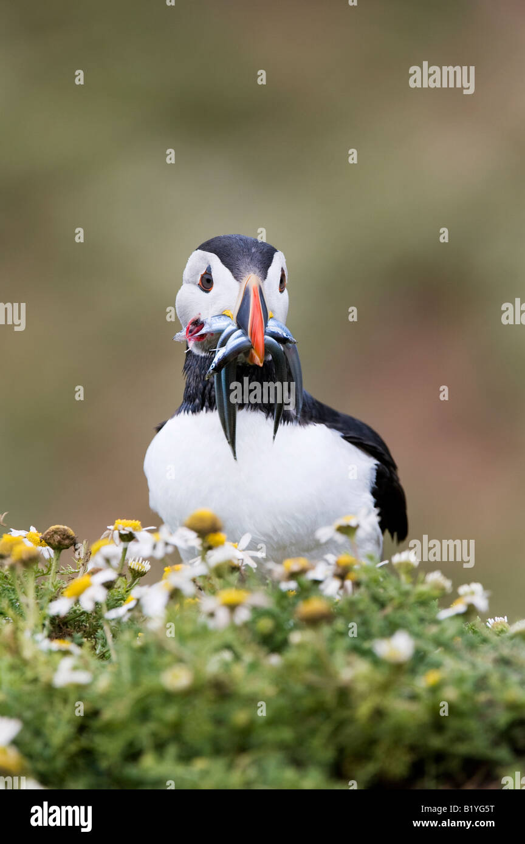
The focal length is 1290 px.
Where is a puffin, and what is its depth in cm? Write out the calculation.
Position in the image: (264, 422)
Edges: (192, 252), (319, 558)
Span in pixels = sqrt((319 - 192)**2 + (558 - 252)**2) = 331 px
Real span ~ 17.0 cm
Depth = focal length * real span / span in pixels = 1290 * 17.0 / 331 = 66.3 cm
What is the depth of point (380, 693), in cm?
43.3
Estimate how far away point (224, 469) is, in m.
0.66
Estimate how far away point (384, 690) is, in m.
0.43
